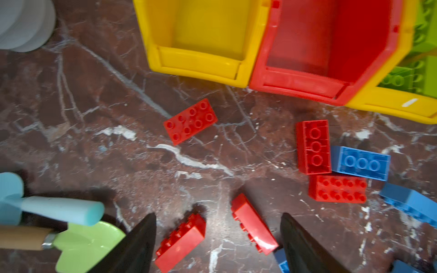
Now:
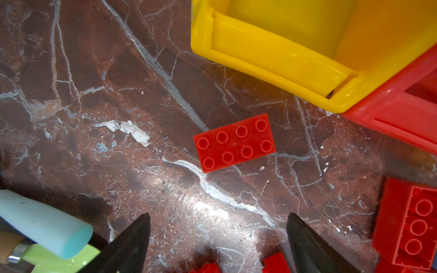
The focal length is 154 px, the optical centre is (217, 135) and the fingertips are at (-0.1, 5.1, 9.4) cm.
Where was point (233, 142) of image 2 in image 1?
[188, 120]
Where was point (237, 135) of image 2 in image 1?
[190, 115]
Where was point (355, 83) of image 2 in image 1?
[242, 67]
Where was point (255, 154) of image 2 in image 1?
[204, 124]
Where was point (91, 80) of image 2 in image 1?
[89, 103]
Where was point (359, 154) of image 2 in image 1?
[275, 112]
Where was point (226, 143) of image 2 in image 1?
[184, 121]
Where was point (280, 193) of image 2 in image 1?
[231, 151]
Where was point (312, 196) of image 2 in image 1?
[253, 147]
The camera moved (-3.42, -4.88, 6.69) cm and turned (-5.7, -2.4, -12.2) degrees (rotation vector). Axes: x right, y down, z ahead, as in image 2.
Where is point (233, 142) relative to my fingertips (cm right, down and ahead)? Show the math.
Same point in image 1: (188, 120)
Lens distortion: small
With the camera's turn undone = (188, 120) rotated by (5.7, 2.4, 12.2) degrees = (200, 99)
Parallax in y = 99 − 142 = -43 px
Pixels from centre = 99 − 135 = -36 px
Depth = (focal length × move down − pixels from centre × move ahead) ÷ parallax = (154 × (-4.88) − (-36) × 6.69) ÷ (-43) = (-751.52 − (-240.84)) ÷ (-43) = -510.68 ÷ (-43) = 11.9 cm
Right of the camera = (x − centre x) × depth ÷ focal length = (233 − 217) × 11.9 ÷ 154 = 1.2 cm
Down from the camera = (y − centre y) × depth ÷ focal length = (142 − 135) × 11.9 ÷ 154 = 0.5 cm
From the fingertips = (right, down, depth) − fingertips = (1.2, 0.5, 11.9) − (-0.1, 5.1, 9.4) = (1.3, -4.6, 2.5) cm
Is that point where the fingertips would close? no
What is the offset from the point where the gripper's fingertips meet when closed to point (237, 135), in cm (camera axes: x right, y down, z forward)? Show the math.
Same point in image 1: (190, 115)
Lens distortion: small
With the camera's turn undone = (190, 115) rotated by (5.7, 2.4, 12.2) degrees = (203, 95)
Parallax in y = 95 − 135 = -40 px
Pixels from centre = 95 − 135 = -40 px
Depth = (focal length × move down − pixels from centre × move ahead) ÷ parallax = (154 × (-4.88) − (-40) × 6.69) ÷ (-40) = (-751.52 − (-267.6)) ÷ (-40) = -483.92 ÷ (-40) = 12.1 cm
Right of the camera = (x − centre x) × depth ÷ focal length = (237 − 217) × 12.1 ÷ 154 = 1.6 cm
Down from the camera = (y − centre y) × depth ÷ focal length = (135 − 135) × 12.1 ÷ 154 = 0.0 cm
From the fingertips = (right, down, depth) − fingertips = (1.6, 0.0, 12.1) − (-0.1, 5.1, 9.4) = (1.7, -5.1, 2.7) cm
Is that point where the fingertips would close? no
